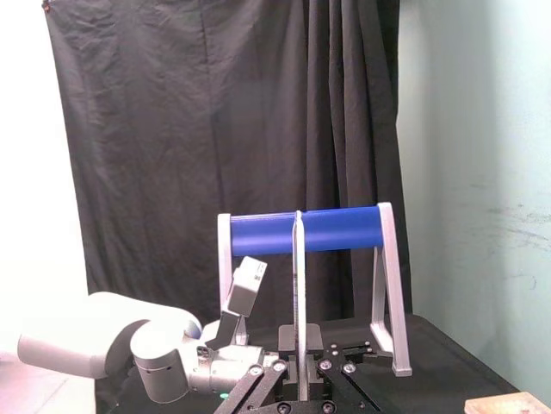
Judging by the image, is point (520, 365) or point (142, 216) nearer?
point (520, 365)

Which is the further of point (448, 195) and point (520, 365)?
point (448, 195)

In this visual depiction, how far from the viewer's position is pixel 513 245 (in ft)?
2.72

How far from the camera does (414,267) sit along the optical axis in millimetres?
1362

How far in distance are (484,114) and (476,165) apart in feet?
0.45

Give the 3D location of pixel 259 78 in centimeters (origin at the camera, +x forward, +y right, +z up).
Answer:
(122.8, -7.0, 48.7)

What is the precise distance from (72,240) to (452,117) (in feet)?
5.05

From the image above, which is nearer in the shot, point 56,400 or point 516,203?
point 516,203

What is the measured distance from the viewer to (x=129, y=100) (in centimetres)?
137.0

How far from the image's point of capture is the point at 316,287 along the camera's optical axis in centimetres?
112.2

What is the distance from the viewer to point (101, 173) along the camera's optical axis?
4.714ft

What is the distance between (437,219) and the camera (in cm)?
115.5

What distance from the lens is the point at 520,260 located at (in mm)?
811

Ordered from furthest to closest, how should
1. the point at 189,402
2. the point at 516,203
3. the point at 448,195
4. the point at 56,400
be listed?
the point at 56,400 → the point at 448,195 → the point at 516,203 → the point at 189,402

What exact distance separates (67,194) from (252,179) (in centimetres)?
83.1

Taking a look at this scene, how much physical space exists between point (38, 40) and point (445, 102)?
5.341 feet

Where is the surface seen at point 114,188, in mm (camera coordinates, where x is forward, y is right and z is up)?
(1425, -692, 101)

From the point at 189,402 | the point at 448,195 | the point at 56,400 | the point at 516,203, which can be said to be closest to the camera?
the point at 189,402

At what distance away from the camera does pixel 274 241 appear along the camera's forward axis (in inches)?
22.59

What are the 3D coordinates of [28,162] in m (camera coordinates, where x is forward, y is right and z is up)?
(1.454, -1.083, 0.216)

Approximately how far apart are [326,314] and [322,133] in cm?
59.4

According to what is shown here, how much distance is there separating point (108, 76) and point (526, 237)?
1.55m

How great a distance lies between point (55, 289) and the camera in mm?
1476
